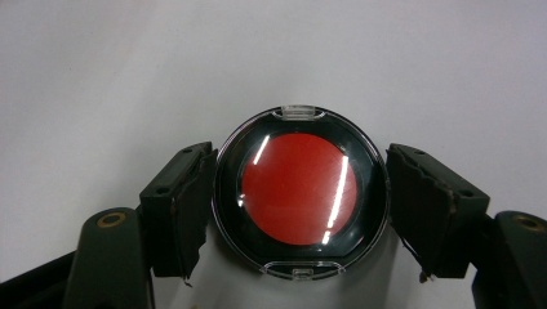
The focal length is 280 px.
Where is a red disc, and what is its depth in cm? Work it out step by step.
Pixel: (298, 183)
Edge pixels: (251, 157), (348, 221)
Apparent size = √((348 − 251)² + (221 − 157)²) = 116 px
Real size ≈ 3.5 cm
Depth = focal length × real size ÷ apparent size = 280 × 3.5 ÷ 116 = 8.4 cm
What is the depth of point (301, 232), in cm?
8.1
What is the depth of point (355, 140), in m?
0.090
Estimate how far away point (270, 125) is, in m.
0.091
